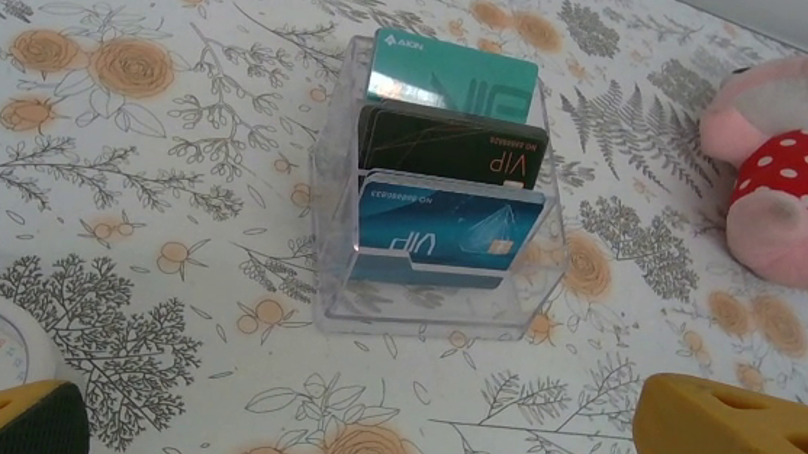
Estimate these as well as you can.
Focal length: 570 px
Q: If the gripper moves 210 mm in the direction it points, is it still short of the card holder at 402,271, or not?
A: No
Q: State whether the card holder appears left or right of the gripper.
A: Right
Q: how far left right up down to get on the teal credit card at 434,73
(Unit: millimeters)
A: Right 37 mm, up 8 mm
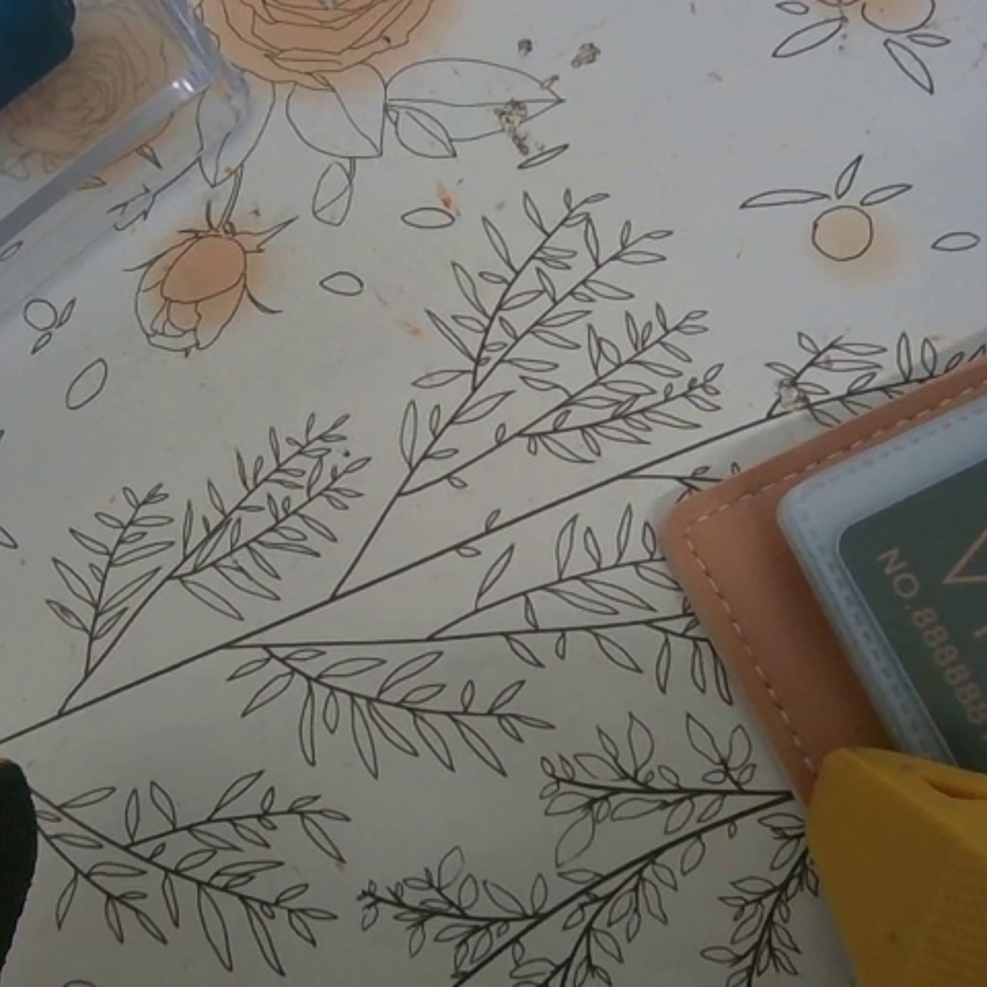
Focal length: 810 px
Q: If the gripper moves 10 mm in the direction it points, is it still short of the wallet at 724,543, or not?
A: Yes
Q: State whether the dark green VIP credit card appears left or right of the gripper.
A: Right
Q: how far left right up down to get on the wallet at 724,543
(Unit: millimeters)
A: Right 39 mm, up 22 mm
